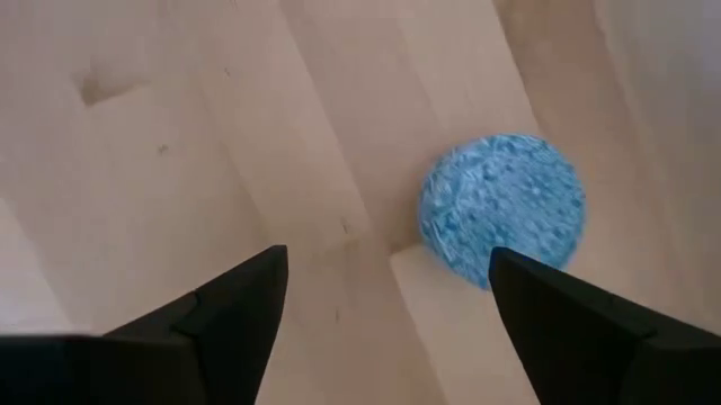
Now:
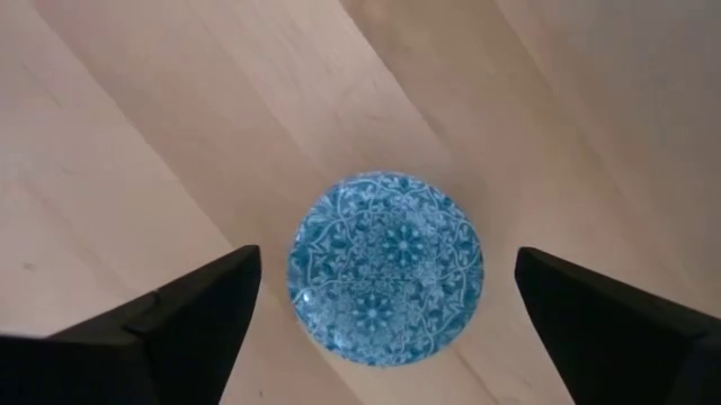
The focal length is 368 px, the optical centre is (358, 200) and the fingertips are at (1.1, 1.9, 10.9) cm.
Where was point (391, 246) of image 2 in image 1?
[527, 190]
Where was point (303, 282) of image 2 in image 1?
[451, 202]
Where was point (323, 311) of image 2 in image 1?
[462, 230]
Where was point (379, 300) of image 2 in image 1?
[507, 233]
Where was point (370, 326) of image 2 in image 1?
[493, 252]
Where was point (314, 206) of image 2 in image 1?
[473, 145]
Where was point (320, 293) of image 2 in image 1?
[463, 214]
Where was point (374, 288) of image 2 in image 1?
[507, 221]
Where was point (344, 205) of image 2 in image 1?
[499, 148]
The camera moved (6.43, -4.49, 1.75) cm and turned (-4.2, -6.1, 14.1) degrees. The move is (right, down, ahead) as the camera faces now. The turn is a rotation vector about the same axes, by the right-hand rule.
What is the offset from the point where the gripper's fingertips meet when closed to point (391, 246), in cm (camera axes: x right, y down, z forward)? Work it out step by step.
In image 1: (527, 190)
Lens distortion: small
Corrected for the turn = (527, 190) rotated by (4.2, 6.1, -14.1) degrees = (567, 113)
Parallax in x = 567 - 391 = 176 px
Pixels from centre = 567 - 358 = 209 px
Depth = (focal length * move right - pixels from centre * move ahead) / parallax = (368 * 6.43 - 209 * 1.75) / 176 = (2366.24 - 365.75) / 176 = 2000.49 / 176 = 11.4 cm
Right of the camera = (x - centre x) * depth / focal length = (391 - 358) * 11.4 / 368 = 1.0 cm
Down from the camera = (y - centre y) * depth / focal length = (246 - 200) * 11.4 / 368 = 1.4 cm
Offset = (right, down, depth) - fingertips = (1.0, 1.4, 11.4) - (1.1, 1.9, 10.9) = (-0.1, -0.5, 0.5) cm
Between the fingers? maybe
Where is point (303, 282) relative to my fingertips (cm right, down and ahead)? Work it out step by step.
In image 1: (451, 202)
Lens distortion: small
Corrected for the turn = (451, 202) rotated by (4.2, 6.1, -14.1) degrees = (488, 146)
Parallax in x = 488 - 303 = 185 px
Pixels from centre = 488 - 358 = 130 px
Depth = (focal length * move right - pixels from centre * move ahead) / parallax = (368 * 6.43 - 130 * 1.75) / 185 = (2366.24 - 227.5) / 185 = 2138.74 / 185 = 11.6 cm
Right of the camera = (x - centre x) * depth / focal length = (303 - 358) * 11.6 / 368 = -1.7 cm
Down from the camera = (y - centre y) * depth / focal length = (282 - 200) * 11.6 / 368 = 2.6 cm
Offset = (right, down, depth) - fingertips = (-1.7, 2.6, 11.6) - (1.1, 1.9, 10.9) = (-2.8, 0.7, 0.7) cm
Between the fingers? maybe
